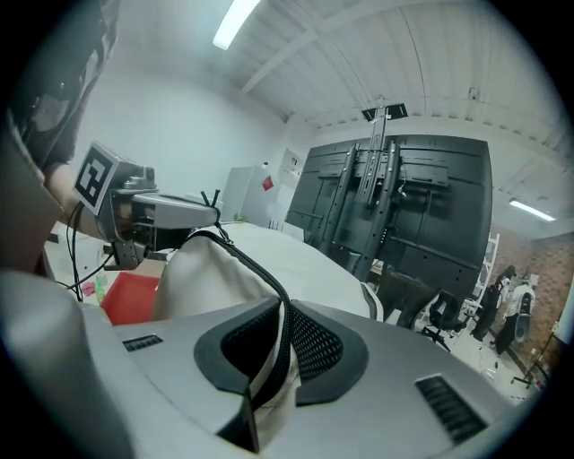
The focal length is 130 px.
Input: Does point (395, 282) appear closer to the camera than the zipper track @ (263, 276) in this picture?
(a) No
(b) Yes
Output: a
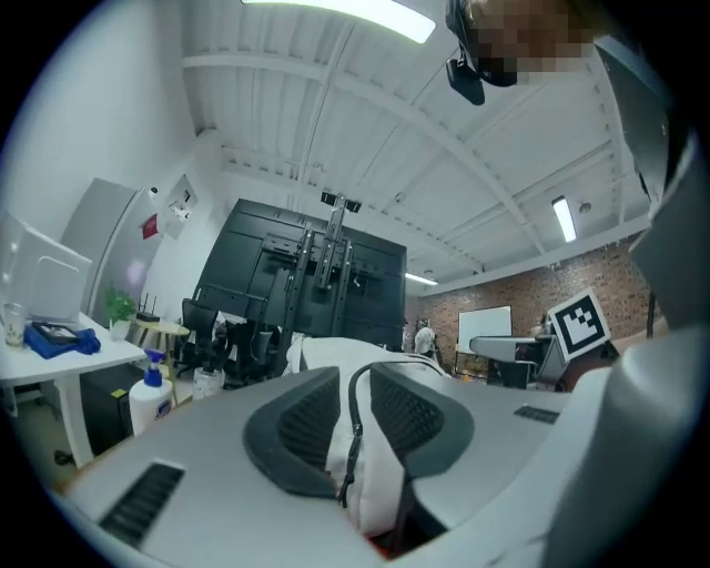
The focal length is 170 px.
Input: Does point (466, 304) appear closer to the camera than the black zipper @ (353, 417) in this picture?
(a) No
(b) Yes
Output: a
